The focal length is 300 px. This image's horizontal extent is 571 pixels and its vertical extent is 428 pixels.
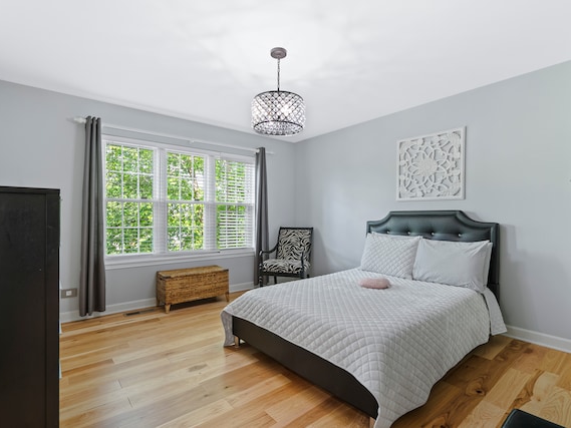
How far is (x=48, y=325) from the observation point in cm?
123

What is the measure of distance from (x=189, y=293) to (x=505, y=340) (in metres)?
3.39

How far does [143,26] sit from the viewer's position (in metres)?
2.13

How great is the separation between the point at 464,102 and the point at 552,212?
1377 mm

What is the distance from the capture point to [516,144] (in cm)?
291

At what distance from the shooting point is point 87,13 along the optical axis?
6.52 ft

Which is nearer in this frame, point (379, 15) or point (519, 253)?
point (379, 15)

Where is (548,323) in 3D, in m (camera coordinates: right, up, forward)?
(2.35, -0.98, 2.73)

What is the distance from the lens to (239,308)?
102 inches

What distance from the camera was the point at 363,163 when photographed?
13.8 feet

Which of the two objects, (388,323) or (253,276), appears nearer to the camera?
(388,323)

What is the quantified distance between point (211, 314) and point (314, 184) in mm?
2544

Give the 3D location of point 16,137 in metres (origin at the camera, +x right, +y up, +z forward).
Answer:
(-2.71, 0.77, 3.02)

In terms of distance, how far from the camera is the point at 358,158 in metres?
4.27

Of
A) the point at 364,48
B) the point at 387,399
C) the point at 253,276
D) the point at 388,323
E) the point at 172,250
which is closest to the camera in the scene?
the point at 387,399

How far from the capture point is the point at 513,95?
293 centimetres

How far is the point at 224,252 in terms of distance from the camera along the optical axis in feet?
14.7

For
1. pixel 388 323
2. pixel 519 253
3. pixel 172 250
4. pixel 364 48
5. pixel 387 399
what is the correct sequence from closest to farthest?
pixel 387 399
pixel 388 323
pixel 364 48
pixel 519 253
pixel 172 250

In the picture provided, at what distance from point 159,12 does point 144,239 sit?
266 centimetres

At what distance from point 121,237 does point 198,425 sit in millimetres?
2649

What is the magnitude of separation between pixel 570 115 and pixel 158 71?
3.64m

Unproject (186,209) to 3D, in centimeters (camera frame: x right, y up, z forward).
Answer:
(-138, 6, 417)

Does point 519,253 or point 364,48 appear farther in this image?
point 519,253
